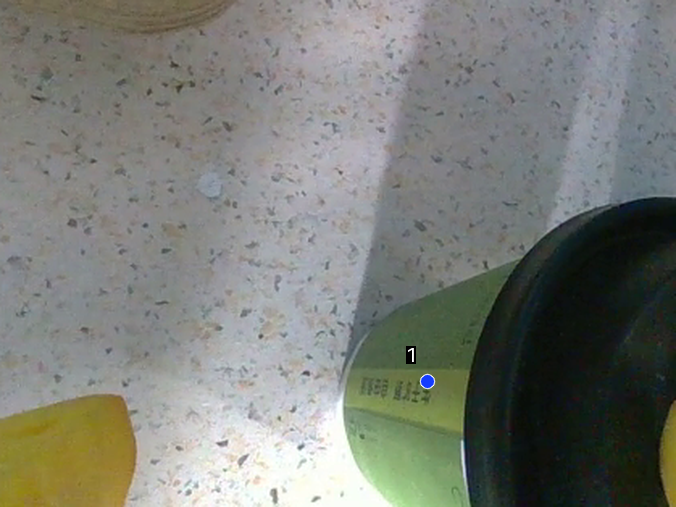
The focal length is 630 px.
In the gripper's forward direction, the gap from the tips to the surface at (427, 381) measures 1 inch.
